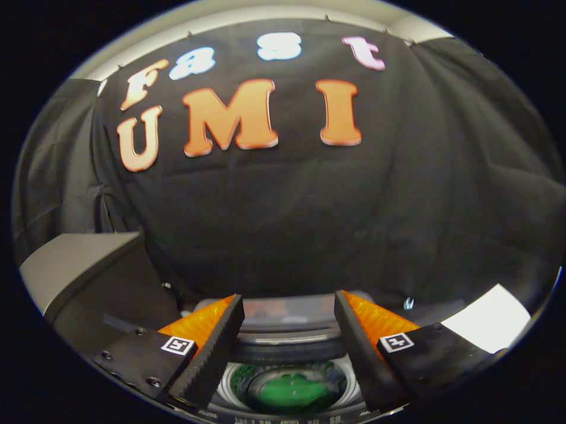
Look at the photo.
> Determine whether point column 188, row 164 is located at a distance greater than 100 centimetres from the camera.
no
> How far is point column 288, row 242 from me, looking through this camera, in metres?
0.849 metres
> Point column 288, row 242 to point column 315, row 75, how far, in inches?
34.8 inches
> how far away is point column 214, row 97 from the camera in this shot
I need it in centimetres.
62.0 centimetres
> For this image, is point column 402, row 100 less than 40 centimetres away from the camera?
no
